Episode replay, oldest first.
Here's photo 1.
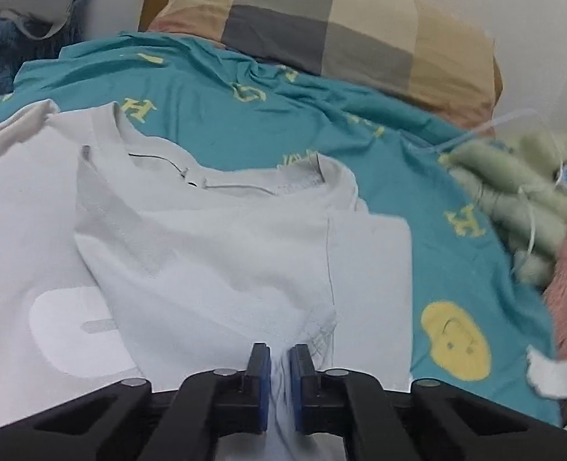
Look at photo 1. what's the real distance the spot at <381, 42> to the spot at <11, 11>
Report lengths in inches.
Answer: Straight-line distance, the spot at <381, 42> to the spot at <11, 11>: 27.2in.
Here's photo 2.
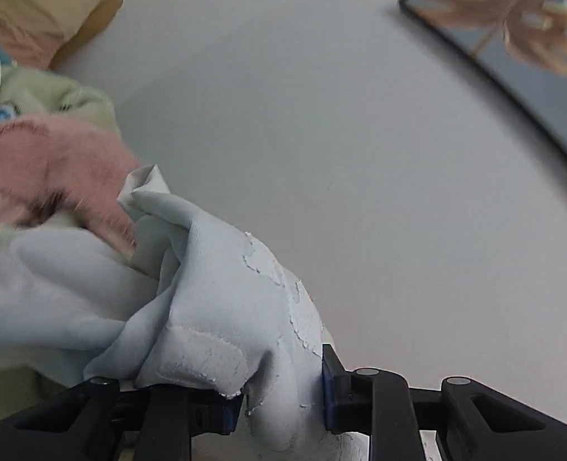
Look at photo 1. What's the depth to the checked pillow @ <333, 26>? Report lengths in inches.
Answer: The distance between the camera and the checked pillow @ <333, 26> comes out to 26.3in.
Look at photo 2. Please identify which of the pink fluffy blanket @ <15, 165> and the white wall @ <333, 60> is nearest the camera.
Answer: Out of the pink fluffy blanket @ <15, 165> and the white wall @ <333, 60>, closest to the camera is the pink fluffy blanket.
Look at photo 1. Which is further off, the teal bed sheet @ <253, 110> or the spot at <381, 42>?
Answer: From the camera's viewpoint, the farther of the teal bed sheet @ <253, 110> and the spot at <381, 42> is the spot at <381, 42>.
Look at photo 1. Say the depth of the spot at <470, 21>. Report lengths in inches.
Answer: The camera is separated from the spot at <470, 21> by 35.5in.
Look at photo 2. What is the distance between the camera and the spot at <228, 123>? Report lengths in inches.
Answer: Along the camera's viewing axis, the spot at <228, 123> is 34.0in out.
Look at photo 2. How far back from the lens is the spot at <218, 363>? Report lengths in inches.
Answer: The camera is separated from the spot at <218, 363> by 3.7in.
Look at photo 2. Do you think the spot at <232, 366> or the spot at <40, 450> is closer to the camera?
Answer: Measured from the camera, the closer of the spot at <232, 366> and the spot at <40, 450> is the spot at <40, 450>.
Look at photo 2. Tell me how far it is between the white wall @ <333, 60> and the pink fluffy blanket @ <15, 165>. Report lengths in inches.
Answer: The straight-line distance between the white wall @ <333, 60> and the pink fluffy blanket @ <15, 165> is 26.2in.
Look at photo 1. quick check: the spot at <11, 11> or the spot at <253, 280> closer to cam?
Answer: Of the spot at <253, 280> and the spot at <11, 11>, the one nearer the lens is the spot at <253, 280>.
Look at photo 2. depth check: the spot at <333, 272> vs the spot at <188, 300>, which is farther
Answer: Comparing the spot at <188, 300> and the spot at <333, 272>, the more distant object is the spot at <333, 272>.
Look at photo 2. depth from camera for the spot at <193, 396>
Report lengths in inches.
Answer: Relative to the camera, the spot at <193, 396> sits at a depth of 3.6in.
